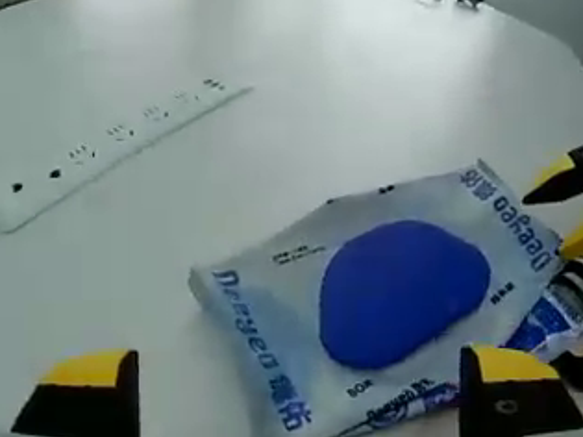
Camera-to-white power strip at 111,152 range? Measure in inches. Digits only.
11.4
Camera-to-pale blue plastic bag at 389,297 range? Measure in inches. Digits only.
8.0
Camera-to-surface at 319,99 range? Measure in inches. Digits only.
16.0
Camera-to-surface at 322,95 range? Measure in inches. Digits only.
16.3
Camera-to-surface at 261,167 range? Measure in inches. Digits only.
12.0
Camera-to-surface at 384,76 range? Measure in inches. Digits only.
19.1
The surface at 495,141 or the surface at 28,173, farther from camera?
surface at 495,141
